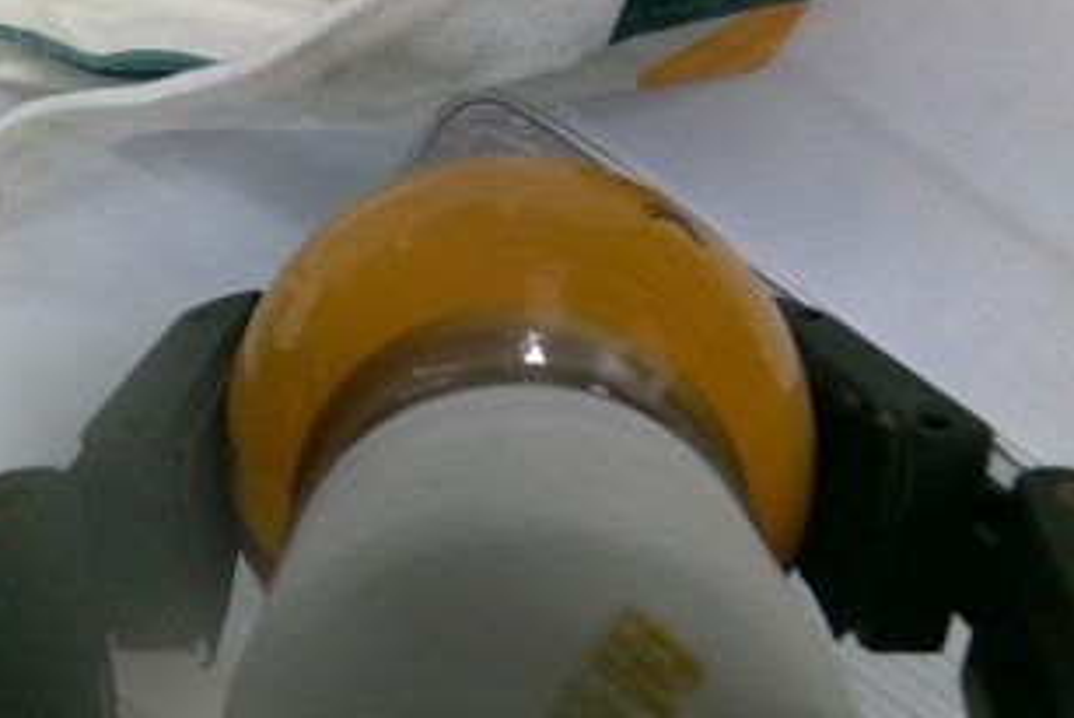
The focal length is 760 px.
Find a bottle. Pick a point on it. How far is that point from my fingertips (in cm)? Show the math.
Where the fingertips would meet: pixel (485, 341), depth ≈ 11.2 cm
Bottle: pixel (523, 422), depth ≈ 6.0 cm
Ahead = object depth - fingertip depth = 6.0 - 11.2 = -5.2 cm
Right of the fingertips ≈ -0.1 cm
Down from the fingertips ≈ 0.3 cm
Total distance = √(ahead² + right² + down²) = √((-5.2)² + (-0.1)² + 0.3²) = 5.2 cm
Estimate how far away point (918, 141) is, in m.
0.20
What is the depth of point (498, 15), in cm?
10.3
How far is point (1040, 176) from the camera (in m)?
0.20
